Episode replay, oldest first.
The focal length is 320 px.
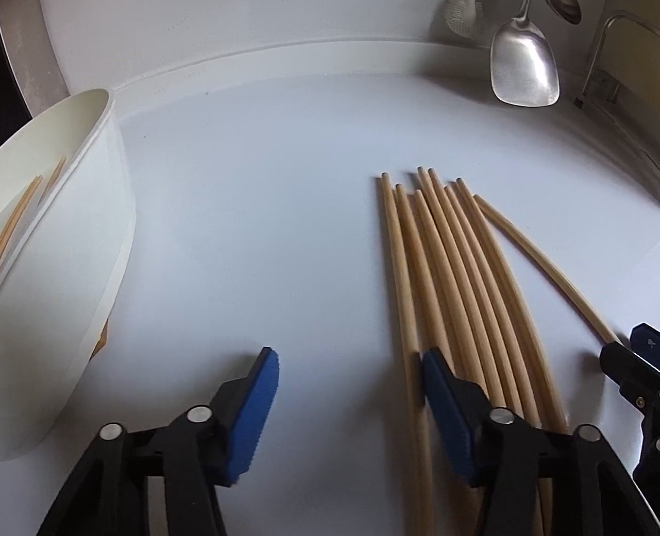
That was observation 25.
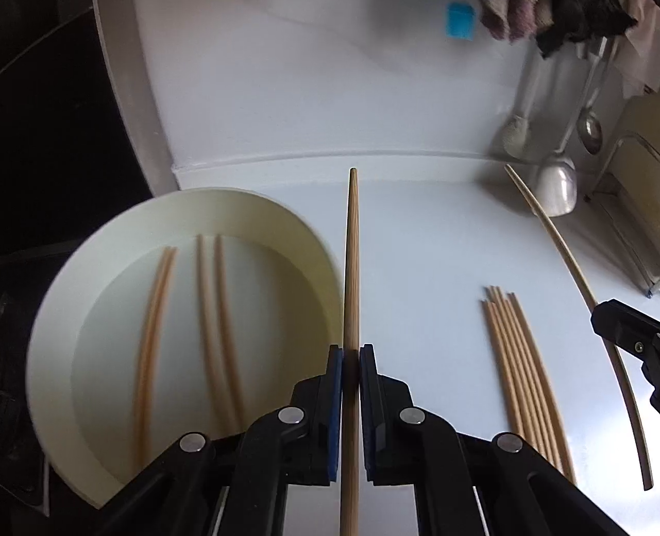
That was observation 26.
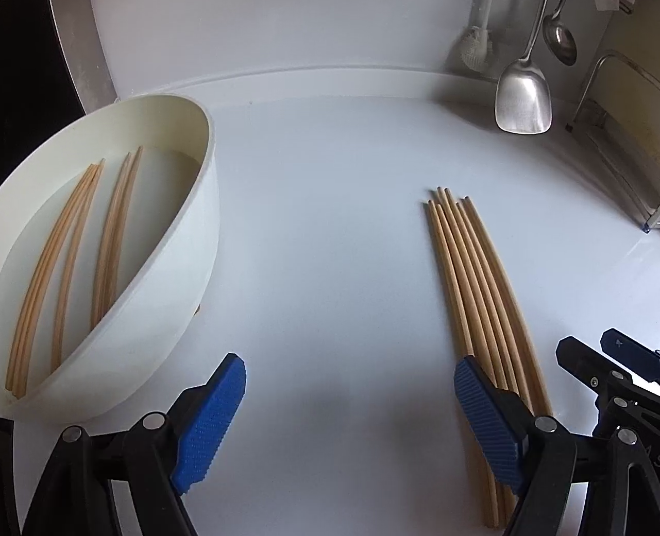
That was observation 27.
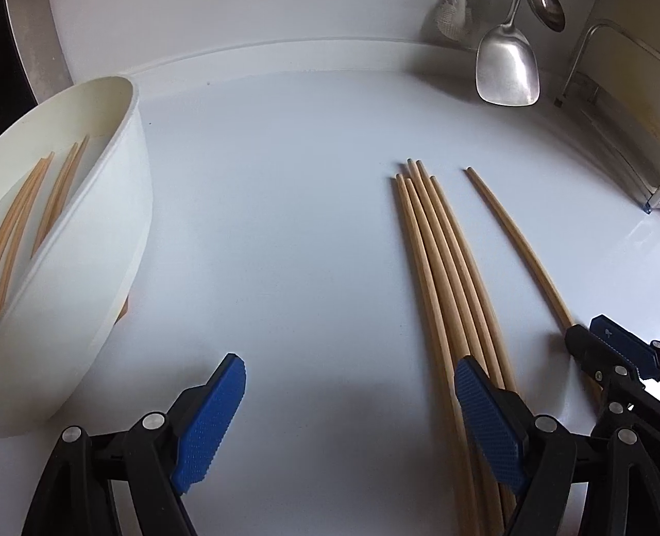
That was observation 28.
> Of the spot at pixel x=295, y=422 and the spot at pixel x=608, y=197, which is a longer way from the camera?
spot at pixel x=608, y=197
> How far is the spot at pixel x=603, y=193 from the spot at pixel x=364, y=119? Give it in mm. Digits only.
253
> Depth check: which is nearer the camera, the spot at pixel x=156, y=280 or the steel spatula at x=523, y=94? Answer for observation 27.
spot at pixel x=156, y=280
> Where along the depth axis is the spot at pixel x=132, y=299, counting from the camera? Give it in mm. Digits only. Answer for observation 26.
276
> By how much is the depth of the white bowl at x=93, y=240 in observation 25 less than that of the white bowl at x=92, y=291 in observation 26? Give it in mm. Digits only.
156
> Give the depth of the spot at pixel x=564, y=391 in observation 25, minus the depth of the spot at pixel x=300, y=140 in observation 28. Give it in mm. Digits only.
-128
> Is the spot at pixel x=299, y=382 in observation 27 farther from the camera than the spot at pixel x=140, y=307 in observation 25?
yes
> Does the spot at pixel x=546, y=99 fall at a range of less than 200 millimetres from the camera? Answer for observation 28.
no
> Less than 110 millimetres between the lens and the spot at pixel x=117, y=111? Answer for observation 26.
no
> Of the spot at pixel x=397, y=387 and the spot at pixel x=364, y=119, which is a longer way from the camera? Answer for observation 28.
spot at pixel x=364, y=119
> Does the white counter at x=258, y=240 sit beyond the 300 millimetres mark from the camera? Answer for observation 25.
no
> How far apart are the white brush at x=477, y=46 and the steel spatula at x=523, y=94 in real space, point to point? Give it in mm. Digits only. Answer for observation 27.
88
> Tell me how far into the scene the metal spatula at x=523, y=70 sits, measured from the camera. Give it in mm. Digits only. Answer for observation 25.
222
